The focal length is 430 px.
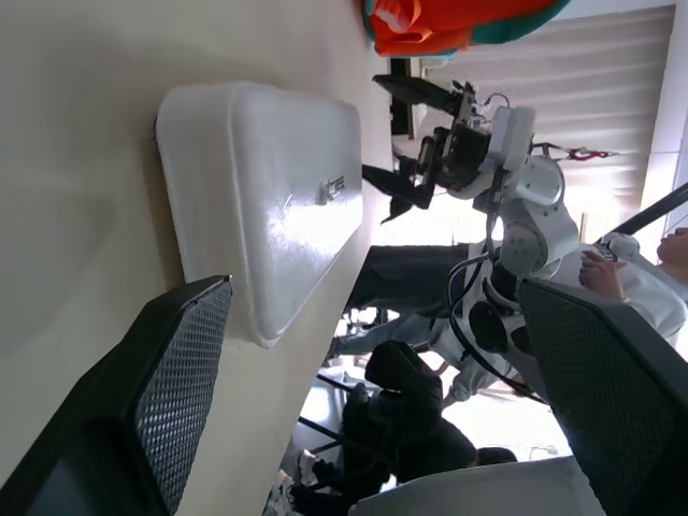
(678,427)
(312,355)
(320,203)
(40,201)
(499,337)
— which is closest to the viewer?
(678,427)

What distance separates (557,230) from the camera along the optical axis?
363 millimetres

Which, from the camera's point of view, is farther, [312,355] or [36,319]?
[312,355]

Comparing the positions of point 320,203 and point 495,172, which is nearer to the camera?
point 320,203

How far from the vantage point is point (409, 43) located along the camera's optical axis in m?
0.519

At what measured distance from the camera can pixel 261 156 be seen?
13.8 cm

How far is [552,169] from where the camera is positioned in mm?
349

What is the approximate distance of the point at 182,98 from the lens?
5.07 inches

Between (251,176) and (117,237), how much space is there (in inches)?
1.75

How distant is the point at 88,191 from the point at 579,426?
132 mm

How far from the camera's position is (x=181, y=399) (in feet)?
0.235

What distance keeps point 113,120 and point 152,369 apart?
9.3 cm

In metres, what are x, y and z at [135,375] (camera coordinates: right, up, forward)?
(-0.030, -0.017, 0.062)

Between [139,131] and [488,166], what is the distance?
26.2 centimetres

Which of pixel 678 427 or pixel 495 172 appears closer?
pixel 678 427

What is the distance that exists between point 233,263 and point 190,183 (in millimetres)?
30

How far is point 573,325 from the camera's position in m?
0.080

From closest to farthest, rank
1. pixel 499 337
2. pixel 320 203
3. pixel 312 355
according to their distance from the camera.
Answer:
pixel 320 203, pixel 312 355, pixel 499 337

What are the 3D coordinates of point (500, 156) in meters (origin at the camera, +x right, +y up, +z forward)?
(0.118, 0.078, 0.318)

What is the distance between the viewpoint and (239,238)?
13.9 cm

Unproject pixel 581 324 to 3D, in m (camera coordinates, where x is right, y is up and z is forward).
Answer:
(0.044, -0.012, 0.077)

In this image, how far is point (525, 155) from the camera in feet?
1.033

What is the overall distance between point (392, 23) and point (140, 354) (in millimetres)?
490
